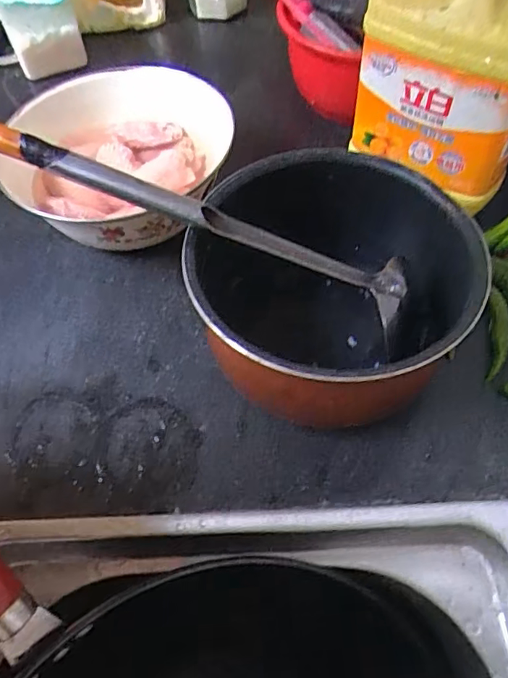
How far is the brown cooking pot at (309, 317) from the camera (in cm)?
41.3
